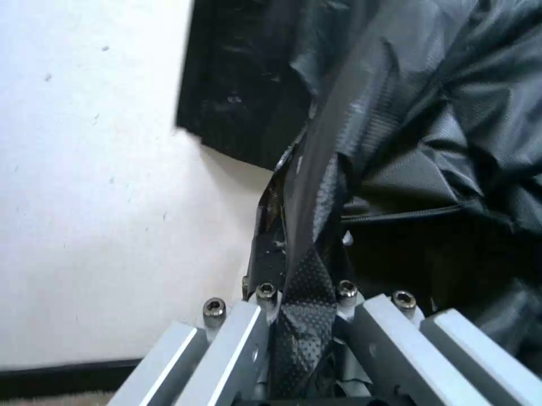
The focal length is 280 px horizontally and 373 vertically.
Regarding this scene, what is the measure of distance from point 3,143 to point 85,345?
0.284 m

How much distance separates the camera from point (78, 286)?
0.444 metres

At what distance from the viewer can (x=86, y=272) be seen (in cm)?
44.0

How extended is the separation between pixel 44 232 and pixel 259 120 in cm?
34.0

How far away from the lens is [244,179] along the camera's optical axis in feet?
1.503

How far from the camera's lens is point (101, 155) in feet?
1.265

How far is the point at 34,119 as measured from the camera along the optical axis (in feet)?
1.143

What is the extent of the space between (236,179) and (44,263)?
0.310 metres

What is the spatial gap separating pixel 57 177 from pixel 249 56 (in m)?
0.297

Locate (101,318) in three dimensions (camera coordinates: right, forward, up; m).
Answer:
(-0.298, 0.477, -0.148)

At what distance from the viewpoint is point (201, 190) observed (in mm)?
447

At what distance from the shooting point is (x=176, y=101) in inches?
15.23

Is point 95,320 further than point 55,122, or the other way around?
point 95,320

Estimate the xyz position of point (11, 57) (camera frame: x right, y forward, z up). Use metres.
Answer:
(-0.307, 0.321, 0.131)

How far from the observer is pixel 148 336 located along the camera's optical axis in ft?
1.700

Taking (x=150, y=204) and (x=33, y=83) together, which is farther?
(x=150, y=204)

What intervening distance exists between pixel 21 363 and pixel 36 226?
208 mm

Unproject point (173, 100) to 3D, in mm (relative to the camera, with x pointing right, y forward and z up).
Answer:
(-138, 385, 112)

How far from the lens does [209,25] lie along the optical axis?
35.8cm

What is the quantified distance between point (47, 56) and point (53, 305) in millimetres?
295
